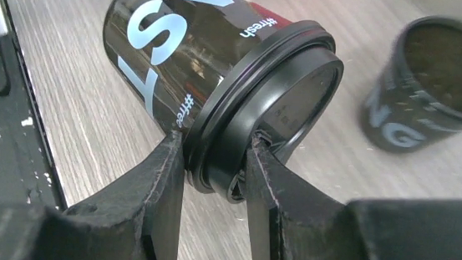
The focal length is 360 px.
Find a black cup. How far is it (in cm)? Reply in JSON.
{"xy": [446, 88], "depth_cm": 29.9}
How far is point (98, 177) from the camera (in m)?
0.29
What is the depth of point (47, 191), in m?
0.28
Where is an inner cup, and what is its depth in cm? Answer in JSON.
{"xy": [459, 64], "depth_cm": 28.6}
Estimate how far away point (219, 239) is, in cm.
27.7
